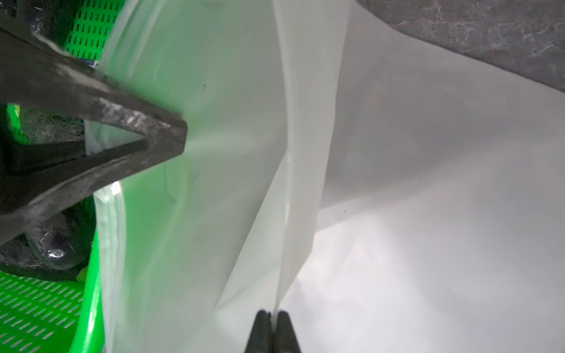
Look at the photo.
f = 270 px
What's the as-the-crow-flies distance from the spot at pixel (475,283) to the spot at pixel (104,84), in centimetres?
~24.1 cm

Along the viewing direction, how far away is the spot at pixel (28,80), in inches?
~2.9 in

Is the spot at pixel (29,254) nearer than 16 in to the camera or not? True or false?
true

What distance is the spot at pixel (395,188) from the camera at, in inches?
~8.0 in

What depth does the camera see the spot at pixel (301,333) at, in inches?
~8.3 in

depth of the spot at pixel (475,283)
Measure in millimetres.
~190 mm

